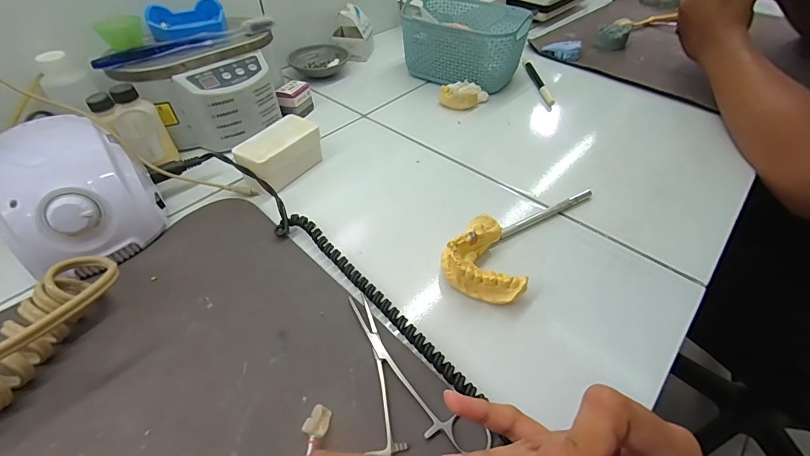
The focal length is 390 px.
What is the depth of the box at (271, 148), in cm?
39.8
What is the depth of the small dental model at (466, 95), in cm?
51.3
